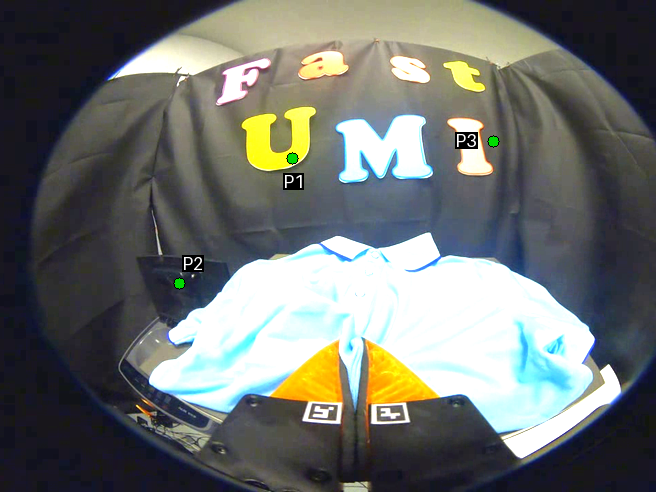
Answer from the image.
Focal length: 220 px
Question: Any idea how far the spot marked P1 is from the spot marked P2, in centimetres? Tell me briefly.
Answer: Looks like 67.4cm.

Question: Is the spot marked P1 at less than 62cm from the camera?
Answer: No.

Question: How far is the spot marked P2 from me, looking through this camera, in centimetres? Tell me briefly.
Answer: I'd estimate 41.9cm.

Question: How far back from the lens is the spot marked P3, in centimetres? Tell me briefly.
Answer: About 64.2cm.

